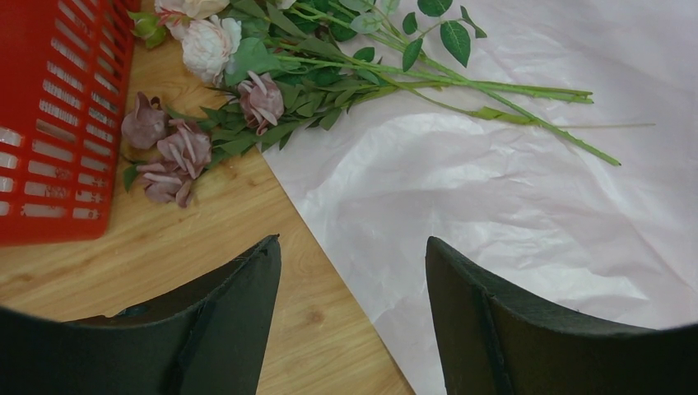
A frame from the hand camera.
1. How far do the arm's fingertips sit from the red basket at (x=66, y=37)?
Approximately 28.0 cm.
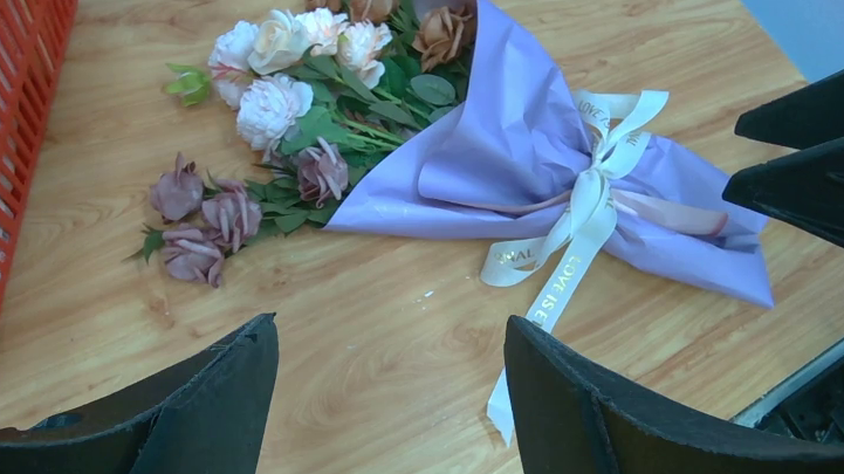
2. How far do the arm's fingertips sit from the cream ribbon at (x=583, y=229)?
Approximately 31.9 cm.
